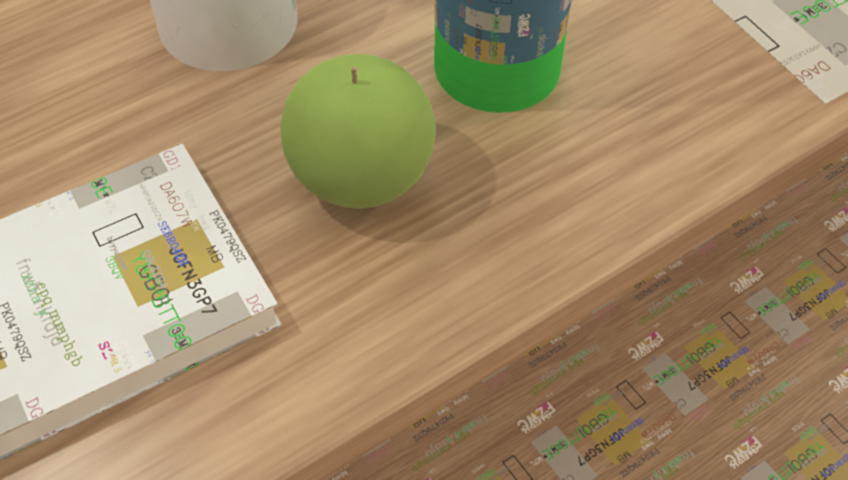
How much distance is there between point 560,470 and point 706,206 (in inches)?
25.00

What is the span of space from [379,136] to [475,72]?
0.098 metres

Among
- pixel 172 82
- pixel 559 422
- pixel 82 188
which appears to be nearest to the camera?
pixel 82 188

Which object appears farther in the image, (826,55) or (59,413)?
(826,55)

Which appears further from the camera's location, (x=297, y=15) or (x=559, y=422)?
(x=559, y=422)

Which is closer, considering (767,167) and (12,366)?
(12,366)

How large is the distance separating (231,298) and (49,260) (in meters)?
0.096

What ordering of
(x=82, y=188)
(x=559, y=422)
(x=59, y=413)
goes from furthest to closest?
(x=559, y=422) > (x=82, y=188) > (x=59, y=413)

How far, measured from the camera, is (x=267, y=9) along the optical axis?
632 mm

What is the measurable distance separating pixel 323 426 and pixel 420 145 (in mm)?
148

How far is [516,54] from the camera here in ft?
1.965

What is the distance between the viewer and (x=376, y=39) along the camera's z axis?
0.671 metres

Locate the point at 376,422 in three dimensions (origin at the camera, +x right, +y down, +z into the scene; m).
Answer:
(-0.023, 0.087, 0.527)

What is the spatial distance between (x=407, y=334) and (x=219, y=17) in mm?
214

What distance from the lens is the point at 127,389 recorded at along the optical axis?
1.732 ft

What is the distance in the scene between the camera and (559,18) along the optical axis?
0.595 meters

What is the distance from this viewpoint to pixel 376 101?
545 millimetres

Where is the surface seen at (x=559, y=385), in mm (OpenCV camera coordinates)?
(152, 163, 1234)

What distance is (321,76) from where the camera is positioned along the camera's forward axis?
0.555 m

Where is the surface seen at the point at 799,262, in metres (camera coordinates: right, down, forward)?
(0.454, 0.027, 1.330)

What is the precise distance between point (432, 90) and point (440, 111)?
0.056ft

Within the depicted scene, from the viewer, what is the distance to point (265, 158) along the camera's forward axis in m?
0.617

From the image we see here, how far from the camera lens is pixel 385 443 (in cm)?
119.3
